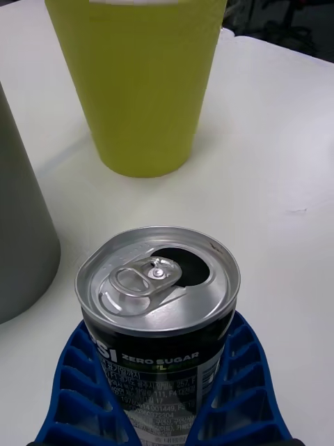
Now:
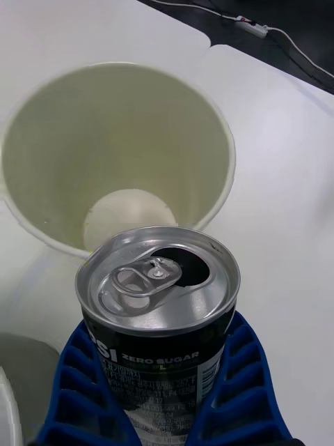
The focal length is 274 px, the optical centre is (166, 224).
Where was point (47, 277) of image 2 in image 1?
[58, 169]
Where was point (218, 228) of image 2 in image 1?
[233, 148]
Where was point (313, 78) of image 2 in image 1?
out of view
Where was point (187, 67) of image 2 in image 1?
hidden
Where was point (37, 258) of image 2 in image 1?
[52, 155]
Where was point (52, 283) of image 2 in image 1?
[62, 174]
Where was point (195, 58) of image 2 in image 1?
[220, 42]
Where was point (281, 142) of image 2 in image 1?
[299, 95]
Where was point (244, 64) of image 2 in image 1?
[264, 47]
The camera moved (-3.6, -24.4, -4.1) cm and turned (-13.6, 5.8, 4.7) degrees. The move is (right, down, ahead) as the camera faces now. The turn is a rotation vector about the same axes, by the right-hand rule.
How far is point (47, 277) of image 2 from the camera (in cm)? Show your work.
In image 1: (58, 169)
Lens distortion: small
Without the rotation = (58, 169) rotated by (13.6, -5.8, -4.7) degrees = (6, 104)
Shift in y = 104 − 277 = -173 px
Pixels from centre = 104 − 224 = -120 px
Depth = (focal length × move down − pixels from centre × move ahead) / shift = (274 × (-24.4) − (-120) × (-4.1)) / (-173) = (-6685.6 − 492) / (-173) = -7177.6 / (-173) = 41.5 cm
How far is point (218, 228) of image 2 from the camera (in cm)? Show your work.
In image 1: (233, 148)
Lens distortion: small
Without the rotation = (233, 148) rotated by (13.6, -5.8, -4.7) degrees = (200, 69)
Shift in y = 69 − 228 = -159 px
Pixels from centre = 69 − 224 = -155 px
Depth = (focal length × move down − pixels from centre × move ahead) / shift = (274 × (-24.4) − (-155) × (-4.1)) / (-159) = (-6685.6 − 635.5) / (-159) = -7321.1 / (-159) = 46.0 cm
